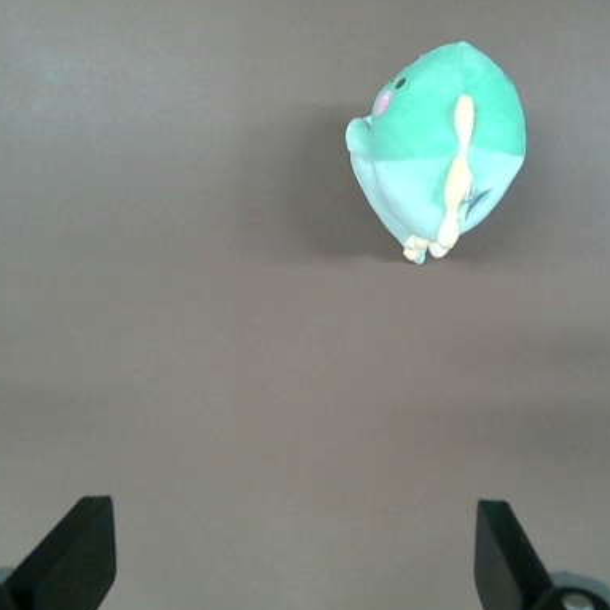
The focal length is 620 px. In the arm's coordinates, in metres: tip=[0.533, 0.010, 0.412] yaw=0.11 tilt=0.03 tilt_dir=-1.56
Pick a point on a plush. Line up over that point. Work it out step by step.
Plush: pixel (438, 148)
Spot straight below the gripper: (327, 289)
Offset right in the picture ≈ 0.074 m
Offset up in the picture ≈ 0.114 m
Picture right, in the arm's axes = (cos(yaw), sin(yaw)) = (cos(0.11), sin(0.11)) = (0.994, 0.110)
Picture up, in the arm's axes = (-sin(yaw), cos(yaw)) = (-0.110, 0.994)
Move = offset right × picture right + offset up × picture up = 0.074 × (0.994, 0.110) + 0.114 × (-0.110, 0.994) = (0.061, 0.121) m
New position = tip + move = (0.533, 0.010) + (0.061, 0.121) = (0.594, 0.131) m
Length of the move = √(0.061² + 0.121²) = 0.136 m
Already lined up (within 0.02 m)? 0.136 ≥ 0.02, so no
